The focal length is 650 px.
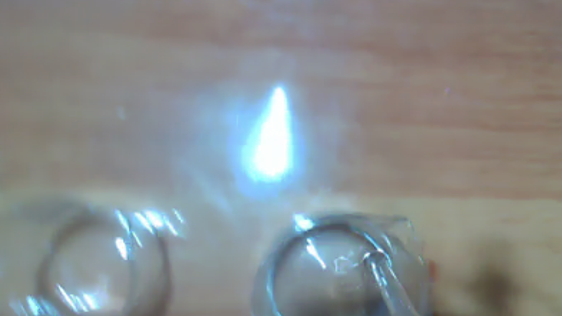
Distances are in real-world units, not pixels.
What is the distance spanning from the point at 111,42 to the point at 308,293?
0.664 feet

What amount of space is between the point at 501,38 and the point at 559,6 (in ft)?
0.148

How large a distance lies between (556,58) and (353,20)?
0.137 meters

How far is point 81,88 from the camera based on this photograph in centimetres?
42.2

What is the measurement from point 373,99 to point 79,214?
0.658ft

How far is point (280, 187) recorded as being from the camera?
41.7 cm

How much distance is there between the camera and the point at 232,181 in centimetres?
41.7

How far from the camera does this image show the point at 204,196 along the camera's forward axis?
1.364ft

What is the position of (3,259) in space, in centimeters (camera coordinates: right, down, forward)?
(-17.2, 6.3, 41.1)

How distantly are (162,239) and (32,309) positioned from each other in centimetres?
9.0

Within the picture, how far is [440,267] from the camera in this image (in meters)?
0.413

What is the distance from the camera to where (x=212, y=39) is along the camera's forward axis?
1.396ft

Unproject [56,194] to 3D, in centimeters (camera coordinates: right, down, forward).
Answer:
(-14.0, 2.3, 41.5)

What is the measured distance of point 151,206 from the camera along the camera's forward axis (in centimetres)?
41.5

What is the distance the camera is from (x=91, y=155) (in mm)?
418

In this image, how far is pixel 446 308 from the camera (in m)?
0.411

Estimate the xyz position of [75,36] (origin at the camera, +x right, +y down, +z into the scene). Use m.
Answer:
(-0.130, -0.076, 0.425)

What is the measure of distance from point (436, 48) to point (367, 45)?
45 millimetres
